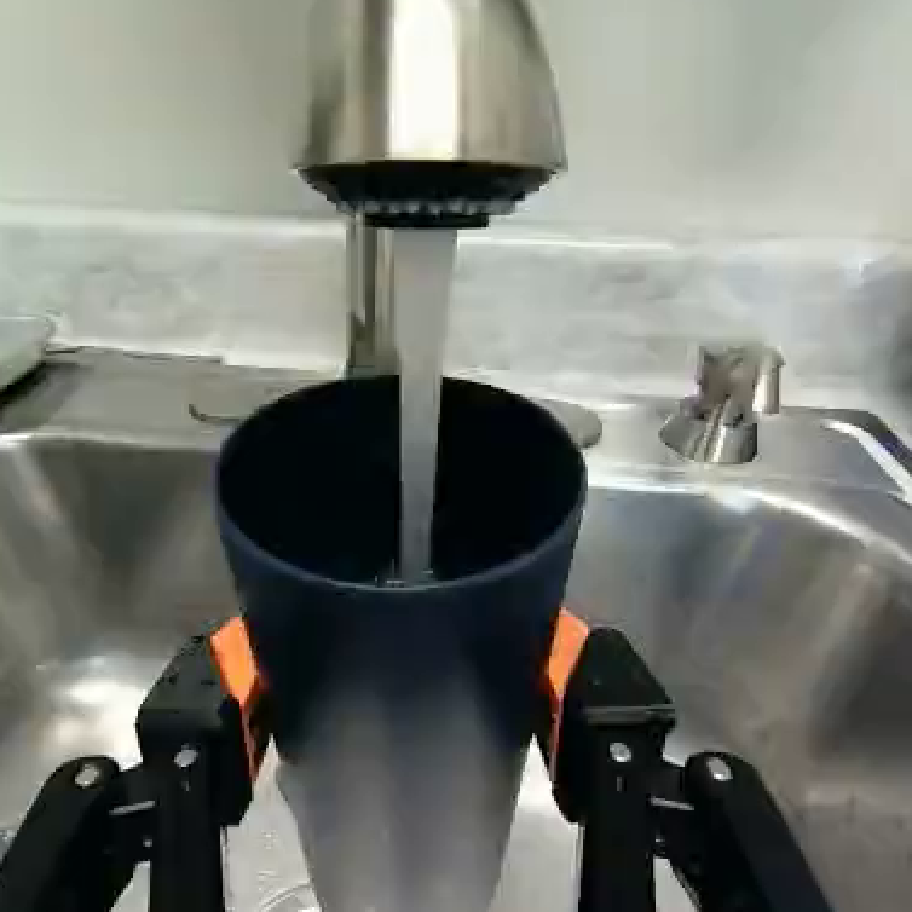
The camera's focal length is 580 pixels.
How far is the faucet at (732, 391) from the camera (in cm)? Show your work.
Physical size ≈ 6.7 cm
Edges: (699, 461), (754, 345)
Size in pixels = √((754 − 699)² + (461 − 345)²) = 128 px
Depth = focal length × physical size ÷ size in pixels = 580 × 6.7 ÷ 128 = 30.4 cm
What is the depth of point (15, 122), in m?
0.398
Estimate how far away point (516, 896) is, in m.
0.340
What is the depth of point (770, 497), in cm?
30.6
